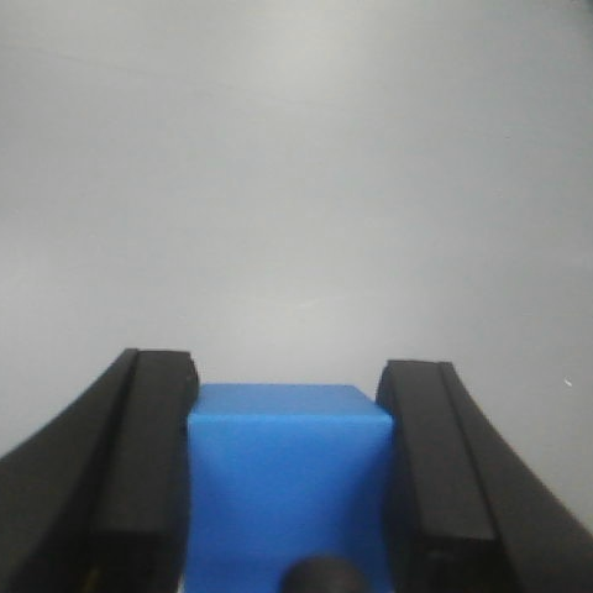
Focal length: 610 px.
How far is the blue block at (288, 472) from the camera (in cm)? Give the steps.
Actual size ≈ 3.1 cm
Endpoints: (288, 565), (289, 385)
Apparent size = √((289 − 288)² + (565 − 385)²) = 180 px
Distance from the camera = focal length × actual size / apparent size = 610 × 3.1 / 180 = 10.5 cm
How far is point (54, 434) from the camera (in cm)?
8.4
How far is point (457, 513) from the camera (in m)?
0.076
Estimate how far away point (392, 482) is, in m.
0.094
